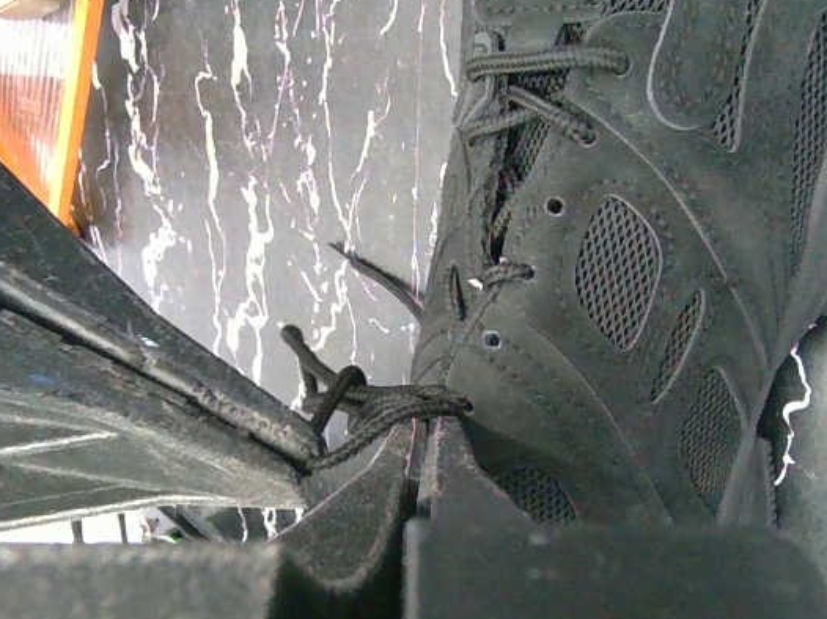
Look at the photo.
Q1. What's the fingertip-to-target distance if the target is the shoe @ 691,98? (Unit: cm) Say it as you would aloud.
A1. nine centimetres

